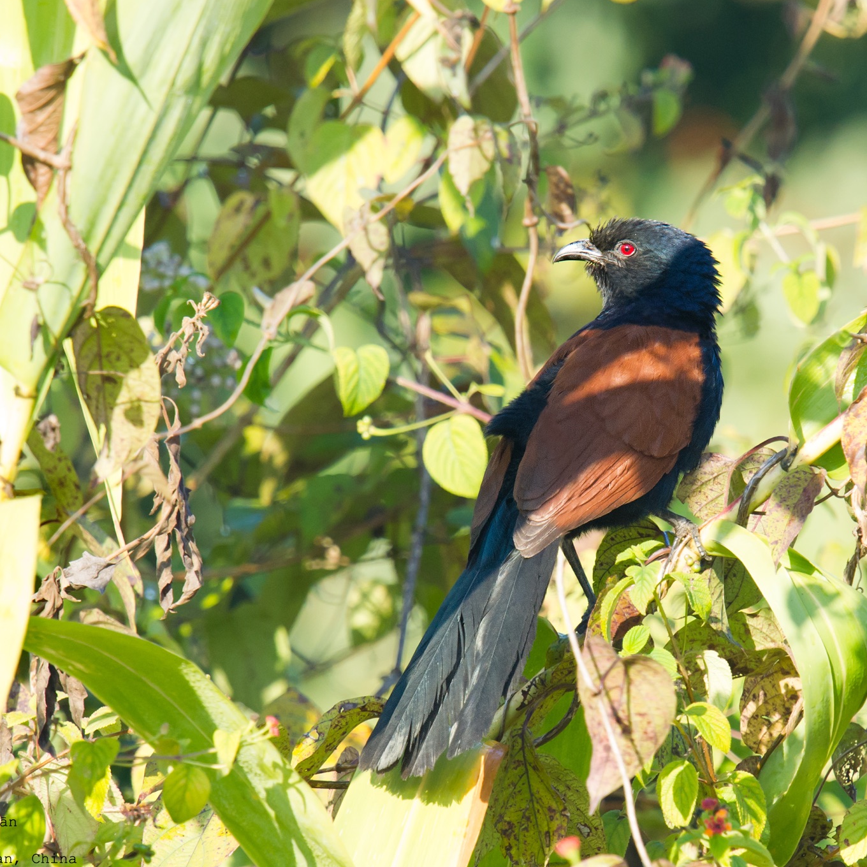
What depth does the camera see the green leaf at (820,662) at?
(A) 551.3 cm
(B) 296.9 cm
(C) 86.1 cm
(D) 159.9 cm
C
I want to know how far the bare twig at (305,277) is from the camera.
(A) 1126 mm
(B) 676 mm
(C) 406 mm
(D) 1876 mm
A
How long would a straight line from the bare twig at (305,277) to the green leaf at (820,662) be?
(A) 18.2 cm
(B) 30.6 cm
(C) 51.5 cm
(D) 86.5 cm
C
